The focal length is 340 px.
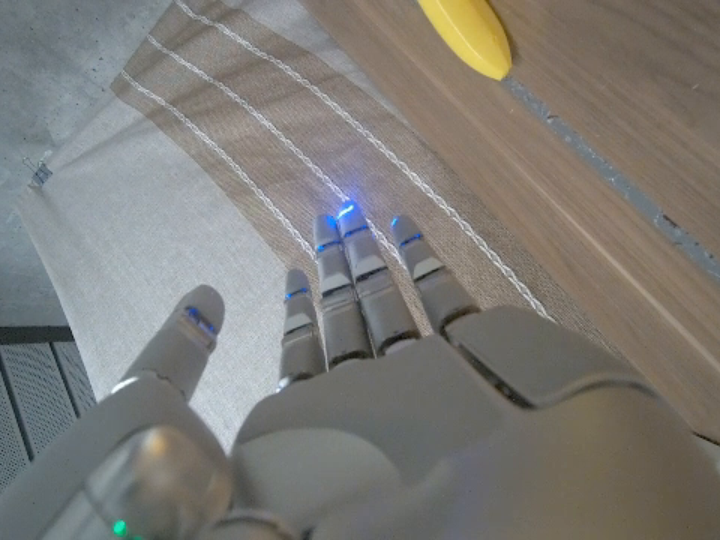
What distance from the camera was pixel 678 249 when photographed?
0.265 meters

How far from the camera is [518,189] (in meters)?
0.416

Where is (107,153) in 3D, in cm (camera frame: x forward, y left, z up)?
(79.9, 63.1, 26.6)

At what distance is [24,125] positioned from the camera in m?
0.831

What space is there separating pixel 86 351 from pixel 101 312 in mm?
81

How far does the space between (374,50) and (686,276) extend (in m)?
0.452

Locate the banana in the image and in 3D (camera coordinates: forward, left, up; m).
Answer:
(465, 33), at (0.262, -0.078, 0.163)

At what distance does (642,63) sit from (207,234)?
0.659 metres

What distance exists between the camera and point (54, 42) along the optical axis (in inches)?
30.15

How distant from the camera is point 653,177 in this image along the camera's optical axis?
24.2 centimetres

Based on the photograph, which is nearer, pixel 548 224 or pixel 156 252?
pixel 548 224

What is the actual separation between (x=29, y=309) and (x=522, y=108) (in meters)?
1.762

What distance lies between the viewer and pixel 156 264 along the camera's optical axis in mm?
685

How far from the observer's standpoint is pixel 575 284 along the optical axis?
1.482ft

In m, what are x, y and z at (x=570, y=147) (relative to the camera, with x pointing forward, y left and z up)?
(0.290, -0.171, 0.092)

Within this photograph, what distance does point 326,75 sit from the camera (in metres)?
0.660

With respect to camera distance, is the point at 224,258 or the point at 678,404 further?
the point at 224,258

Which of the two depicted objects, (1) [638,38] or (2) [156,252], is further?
(2) [156,252]
